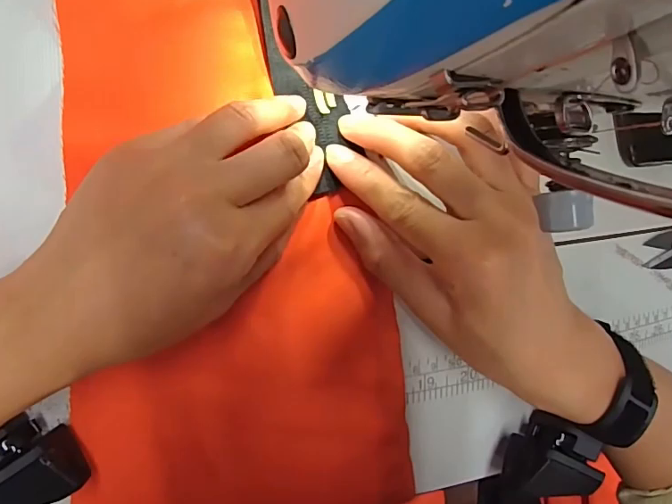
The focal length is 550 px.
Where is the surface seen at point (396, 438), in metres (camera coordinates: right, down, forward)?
(0.034, 0.092, 0.264)

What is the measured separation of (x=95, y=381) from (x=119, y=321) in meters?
0.08

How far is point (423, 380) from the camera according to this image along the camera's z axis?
274mm

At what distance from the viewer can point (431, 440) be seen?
277 millimetres

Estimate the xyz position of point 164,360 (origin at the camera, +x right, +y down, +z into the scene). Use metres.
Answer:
(-0.077, 0.050, 0.237)

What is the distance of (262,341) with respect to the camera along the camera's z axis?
0.24m

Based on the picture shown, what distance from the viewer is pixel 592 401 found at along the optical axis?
0.24m

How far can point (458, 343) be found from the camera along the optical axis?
0.23m

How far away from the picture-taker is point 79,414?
0.752 ft

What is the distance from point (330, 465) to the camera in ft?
0.82

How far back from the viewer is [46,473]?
0.622 ft

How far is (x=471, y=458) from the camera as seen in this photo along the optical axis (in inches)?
11.21

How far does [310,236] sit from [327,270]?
17mm

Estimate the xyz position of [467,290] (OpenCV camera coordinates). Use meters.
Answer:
(0.053, 0.015, 0.213)
